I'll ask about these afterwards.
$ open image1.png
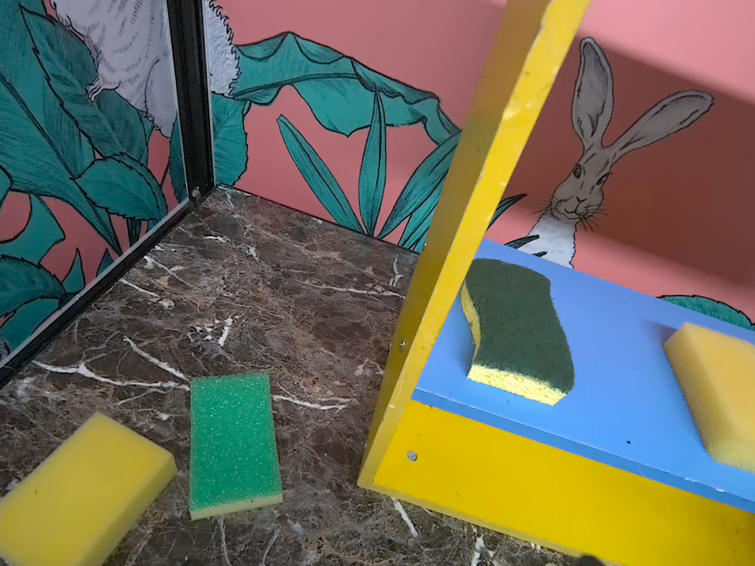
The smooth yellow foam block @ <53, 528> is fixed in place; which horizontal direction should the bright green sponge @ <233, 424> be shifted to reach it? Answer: left
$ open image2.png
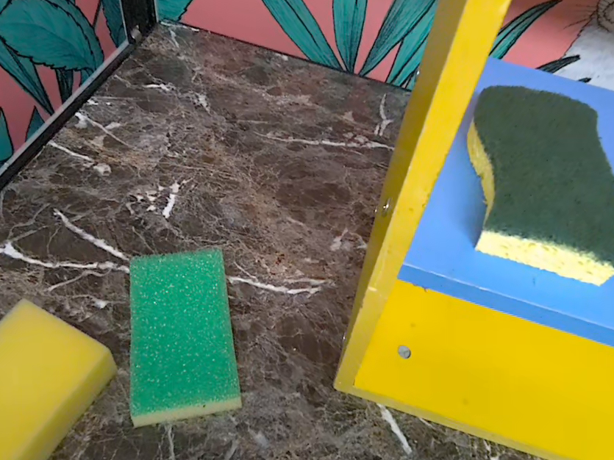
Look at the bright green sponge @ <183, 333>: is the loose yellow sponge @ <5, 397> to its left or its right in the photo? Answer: left
